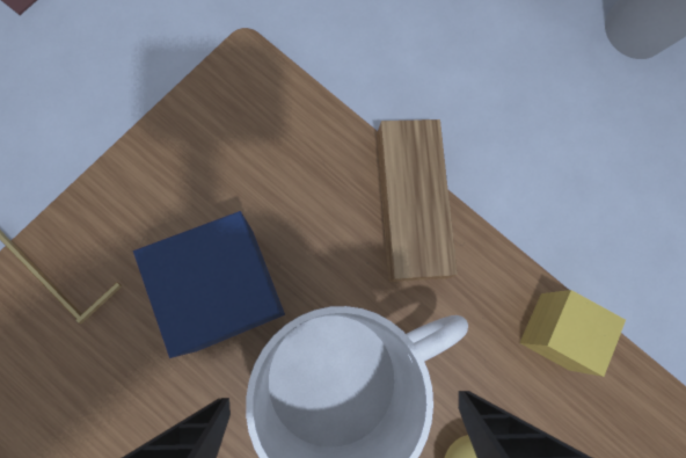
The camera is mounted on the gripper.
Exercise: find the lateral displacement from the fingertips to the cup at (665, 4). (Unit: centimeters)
21.0 to the right

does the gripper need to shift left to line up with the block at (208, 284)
yes

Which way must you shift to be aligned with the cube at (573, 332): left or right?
right

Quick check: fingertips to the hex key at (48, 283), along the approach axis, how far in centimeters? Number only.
14.8

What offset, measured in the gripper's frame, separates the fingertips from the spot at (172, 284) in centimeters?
8.6 to the left, 0.7 up, 10.1 forward

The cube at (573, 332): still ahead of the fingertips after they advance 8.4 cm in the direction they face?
yes

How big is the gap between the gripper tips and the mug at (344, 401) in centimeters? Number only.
15.3

